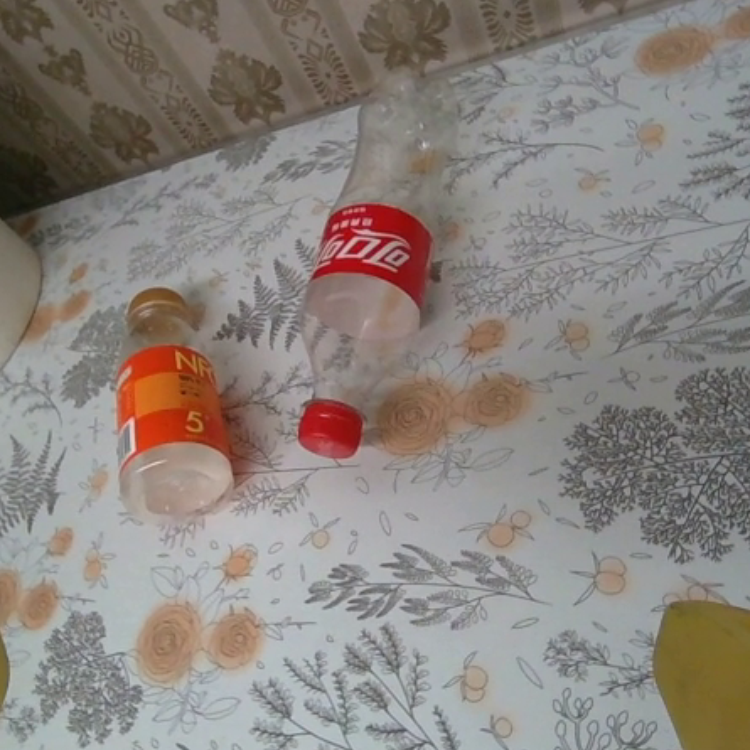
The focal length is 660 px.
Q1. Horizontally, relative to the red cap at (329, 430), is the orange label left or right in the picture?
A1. Left

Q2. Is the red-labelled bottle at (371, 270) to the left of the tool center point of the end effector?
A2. Nope

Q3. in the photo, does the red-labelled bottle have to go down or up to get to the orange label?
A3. Down

